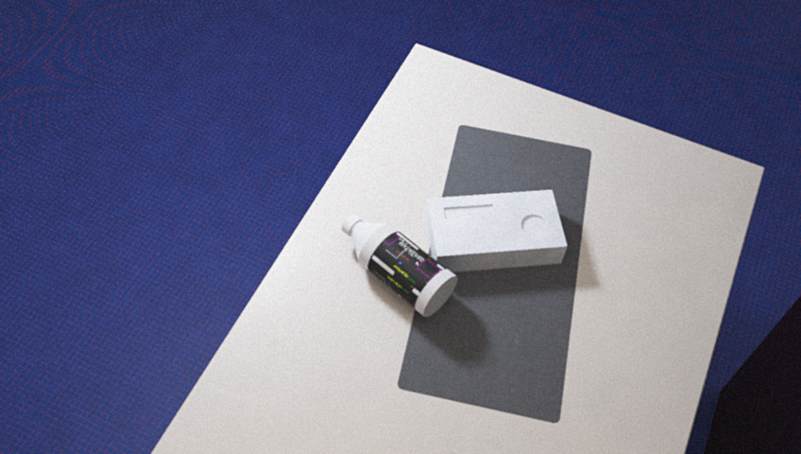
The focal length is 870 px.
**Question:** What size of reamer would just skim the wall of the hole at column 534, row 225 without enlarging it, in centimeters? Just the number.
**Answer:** 4

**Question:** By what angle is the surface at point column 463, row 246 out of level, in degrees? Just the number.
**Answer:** 0

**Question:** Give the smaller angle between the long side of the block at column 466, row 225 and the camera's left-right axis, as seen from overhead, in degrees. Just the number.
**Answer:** 7

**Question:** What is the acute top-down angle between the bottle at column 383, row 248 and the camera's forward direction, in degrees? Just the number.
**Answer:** 51

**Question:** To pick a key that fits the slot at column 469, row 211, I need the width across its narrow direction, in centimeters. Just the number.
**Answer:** 2

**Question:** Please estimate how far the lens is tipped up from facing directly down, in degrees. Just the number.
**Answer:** 34

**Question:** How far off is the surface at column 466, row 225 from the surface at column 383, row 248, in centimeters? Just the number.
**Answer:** 13

